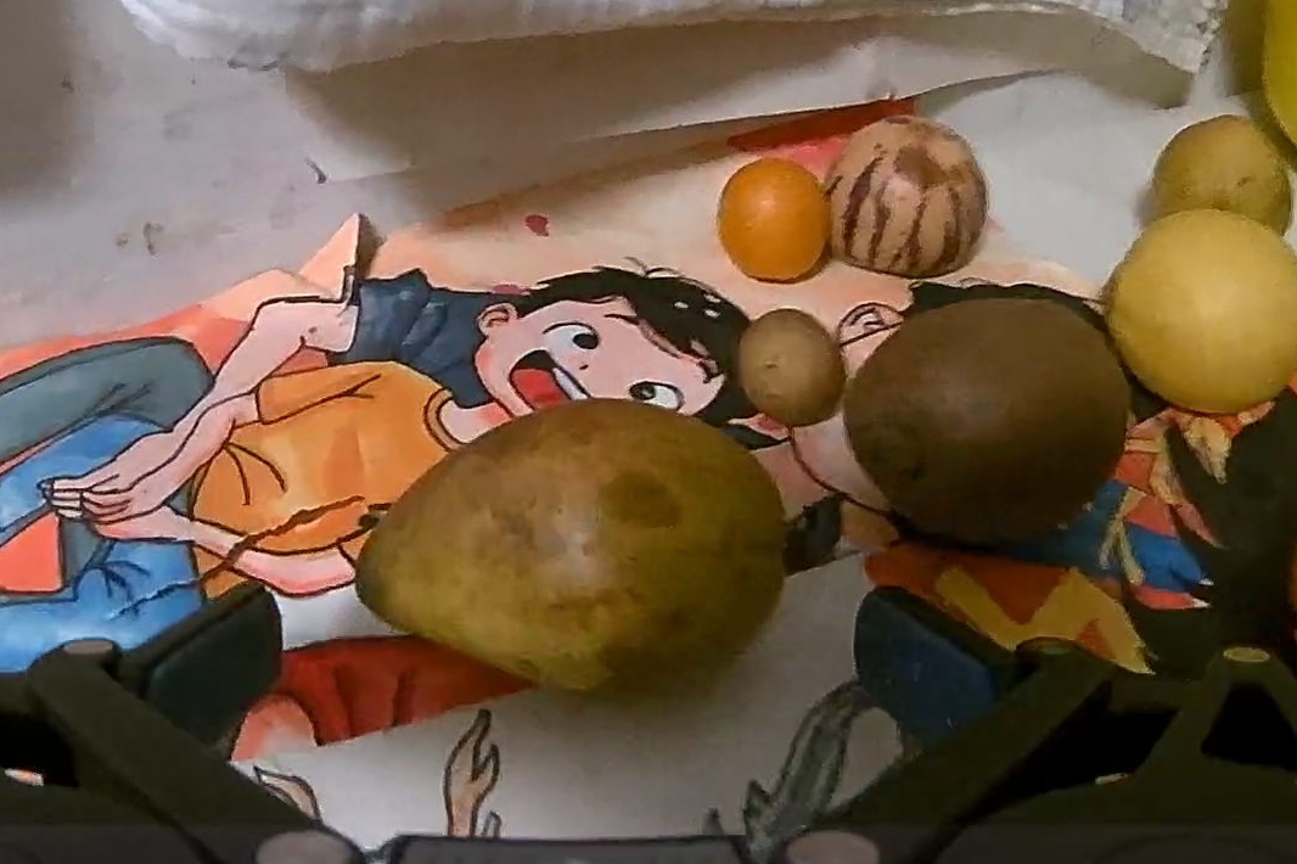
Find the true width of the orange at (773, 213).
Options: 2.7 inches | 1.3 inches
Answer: 1.3 inches
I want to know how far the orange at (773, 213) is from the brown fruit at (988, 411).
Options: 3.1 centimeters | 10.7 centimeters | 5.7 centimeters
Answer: 10.7 centimeters
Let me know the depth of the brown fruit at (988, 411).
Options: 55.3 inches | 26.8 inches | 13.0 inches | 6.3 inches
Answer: 6.3 inches
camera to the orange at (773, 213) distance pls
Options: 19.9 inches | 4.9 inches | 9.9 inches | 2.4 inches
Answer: 9.9 inches
